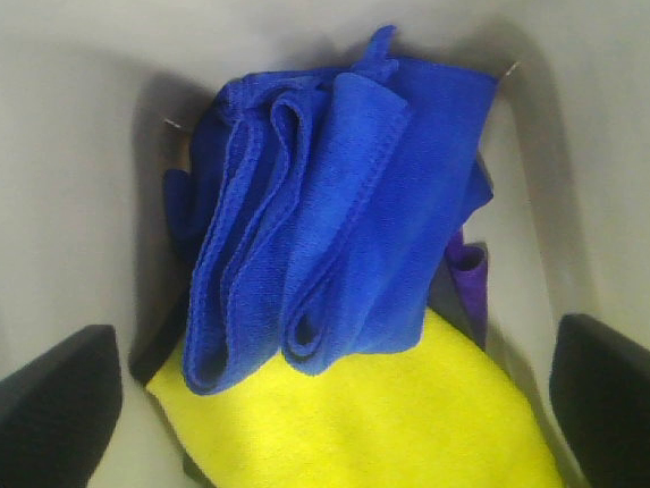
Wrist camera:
depth order the purple cloth at <467, 269> vs the spot at <14, 200> - farther ... the purple cloth at <467, 269>
the folded blue towel at <331, 188> depth (from camera) ... 255 mm
the yellow towel at <388, 439> depth (from camera) ... 307 mm
the folded blue towel at <331, 188> → the purple cloth at <467, 269> length ... 134 mm
the spot at <373, 236> depth ... 274 mm
camera depth of the spot at <421, 234> ... 298 mm
